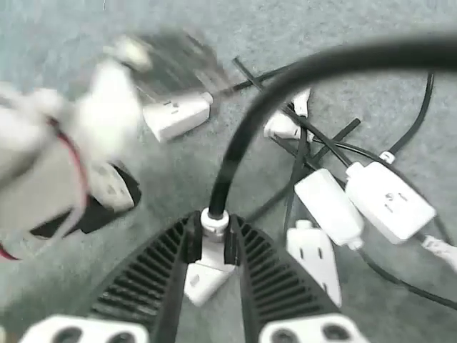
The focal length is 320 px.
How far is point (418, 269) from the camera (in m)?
0.22
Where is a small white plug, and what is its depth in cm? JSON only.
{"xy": [398, 212], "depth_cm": 20.1}
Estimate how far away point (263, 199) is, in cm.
24.5
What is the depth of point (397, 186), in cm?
20.9
